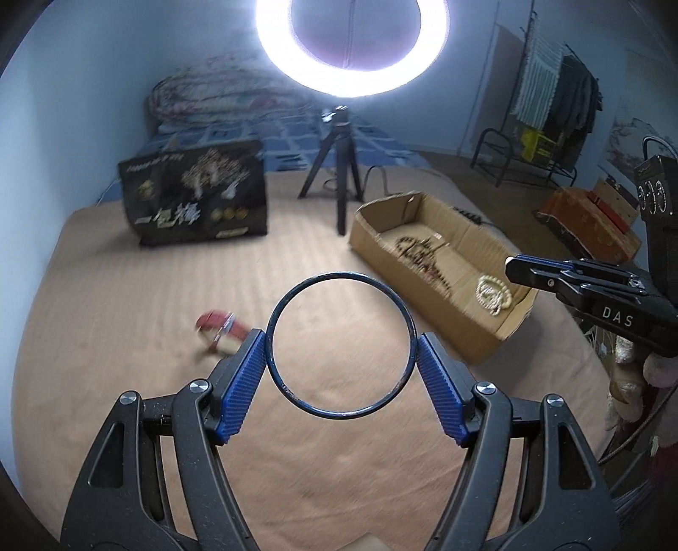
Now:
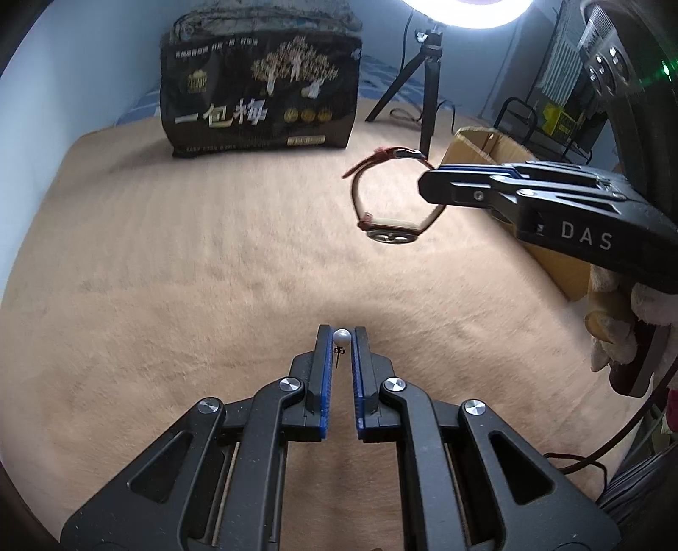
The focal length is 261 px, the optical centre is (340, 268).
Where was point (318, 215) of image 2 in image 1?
[227, 303]
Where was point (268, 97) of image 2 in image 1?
[198, 201]
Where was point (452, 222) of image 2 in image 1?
[342, 299]
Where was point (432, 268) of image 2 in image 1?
[305, 345]
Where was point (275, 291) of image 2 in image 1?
[189, 361]
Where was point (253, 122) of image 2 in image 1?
[189, 222]
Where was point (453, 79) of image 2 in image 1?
[427, 117]
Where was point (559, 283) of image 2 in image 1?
[458, 347]
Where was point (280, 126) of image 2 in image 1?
[209, 223]
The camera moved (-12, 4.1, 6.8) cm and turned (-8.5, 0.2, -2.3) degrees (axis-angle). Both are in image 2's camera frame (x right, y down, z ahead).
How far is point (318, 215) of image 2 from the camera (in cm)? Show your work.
In image 1: (227, 303)
Lens distortion: too large to triangulate
Estimated depth ≈ 22.8 cm
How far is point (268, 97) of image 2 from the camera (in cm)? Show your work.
In image 1: (198, 201)
Lens distortion: too large to triangulate
Estimated depth ≈ 24.1 cm
